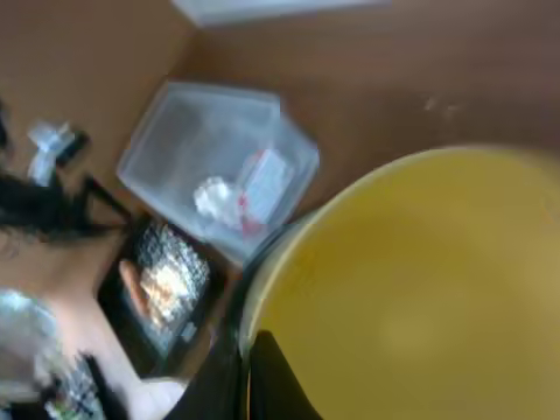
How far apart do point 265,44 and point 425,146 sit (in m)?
0.423

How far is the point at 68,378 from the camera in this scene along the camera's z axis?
651 millimetres

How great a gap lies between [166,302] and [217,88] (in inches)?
17.59

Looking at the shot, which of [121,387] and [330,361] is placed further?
[121,387]

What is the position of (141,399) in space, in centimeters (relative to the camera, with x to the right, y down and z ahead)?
(-20.6, 28.2, 54.2)

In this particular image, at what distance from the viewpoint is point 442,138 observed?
0.421 meters

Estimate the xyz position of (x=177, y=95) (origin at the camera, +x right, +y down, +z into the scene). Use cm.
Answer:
(-18.1, -20.3, 65.2)

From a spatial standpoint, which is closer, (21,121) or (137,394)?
(137,394)

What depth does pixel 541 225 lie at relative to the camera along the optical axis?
0.138 metres

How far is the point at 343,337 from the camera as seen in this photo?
13.1 cm

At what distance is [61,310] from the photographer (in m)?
0.826

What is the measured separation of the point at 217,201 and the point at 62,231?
242 mm

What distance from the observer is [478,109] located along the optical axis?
0.410 meters

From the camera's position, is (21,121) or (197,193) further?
(21,121)

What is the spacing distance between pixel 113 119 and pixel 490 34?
80.7 cm

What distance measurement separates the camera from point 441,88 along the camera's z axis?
0.447m

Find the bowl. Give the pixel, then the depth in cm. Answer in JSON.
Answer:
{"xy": [442, 291], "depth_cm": 14.3}

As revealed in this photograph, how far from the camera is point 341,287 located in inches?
5.05
